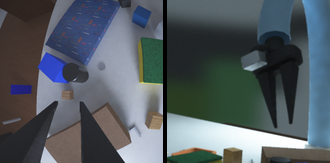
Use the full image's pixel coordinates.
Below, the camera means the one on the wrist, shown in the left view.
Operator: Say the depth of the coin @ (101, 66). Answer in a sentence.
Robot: I'd estimate 209 millimeters.
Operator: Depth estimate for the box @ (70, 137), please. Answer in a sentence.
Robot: The depth is 182 millimeters.
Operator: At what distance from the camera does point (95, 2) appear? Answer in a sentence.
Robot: Point (95, 2) sits about 200 millimeters away.
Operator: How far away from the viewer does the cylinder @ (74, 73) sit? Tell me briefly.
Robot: Close to 163 millimeters.
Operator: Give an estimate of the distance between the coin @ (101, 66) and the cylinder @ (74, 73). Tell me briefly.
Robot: Estimated: 77 millimeters.
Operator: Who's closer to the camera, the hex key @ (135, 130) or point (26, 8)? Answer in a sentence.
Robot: The hex key @ (135, 130) is the nearer one.
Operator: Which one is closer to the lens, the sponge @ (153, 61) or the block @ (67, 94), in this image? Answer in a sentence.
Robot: The sponge is nearer the lens.
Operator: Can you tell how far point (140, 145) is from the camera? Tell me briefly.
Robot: Roughly 162 millimeters.
